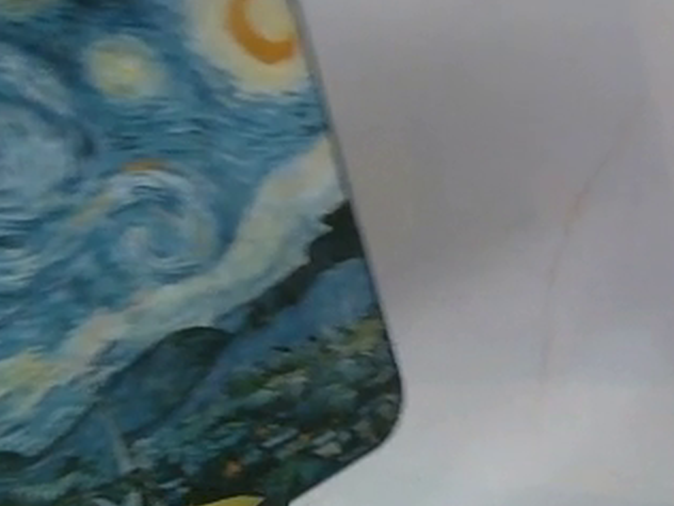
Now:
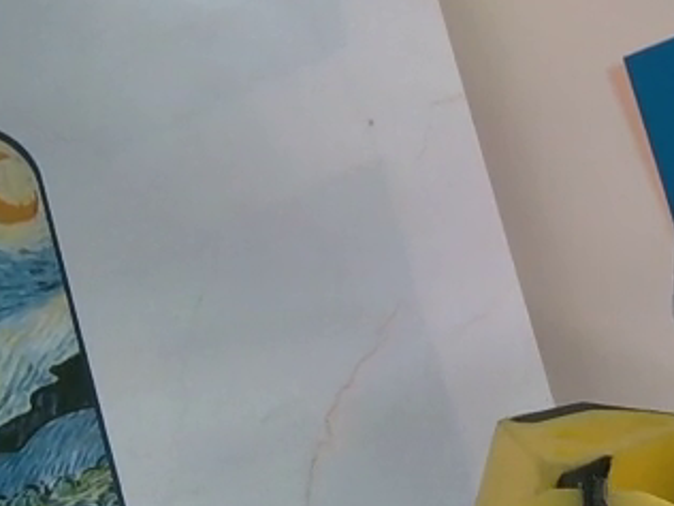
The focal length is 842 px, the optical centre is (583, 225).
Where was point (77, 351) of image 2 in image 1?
[344, 198]
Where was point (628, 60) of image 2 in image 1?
out of view
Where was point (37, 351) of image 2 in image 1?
[307, 200]
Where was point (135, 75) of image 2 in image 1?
out of view
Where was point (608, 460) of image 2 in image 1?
moved
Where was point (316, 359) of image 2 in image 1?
[557, 165]
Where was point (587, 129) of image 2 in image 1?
out of view
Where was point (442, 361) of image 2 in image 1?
out of view
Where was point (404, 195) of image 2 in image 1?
out of view
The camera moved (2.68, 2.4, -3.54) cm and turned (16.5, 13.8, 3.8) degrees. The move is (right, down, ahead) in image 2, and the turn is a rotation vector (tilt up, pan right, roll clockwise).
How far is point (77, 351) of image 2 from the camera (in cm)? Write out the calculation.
Match in image 1: (344, 198)
Lens distortion: small
Corrected for the turn = (344, 198) rotated by (-16.5, -13.8, -3.8) degrees = (95, 483)
Disparity in y = 483 - 351 = 132 px
Pixels from centre = 483 - 225 = 258 px
Depth = (focal length × move down - pixels from centre × move ahead) / disparity = (842 × 2.4 - 258 × (-3.54)) / 132 = (2020.8 - (-913.32)) / 132 = 2934.12 / 132 = 22.2 cm
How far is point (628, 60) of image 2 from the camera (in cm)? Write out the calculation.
Match in image 1: out of view, so can't triangulate
Depth by eye ≈ 70.7 cm
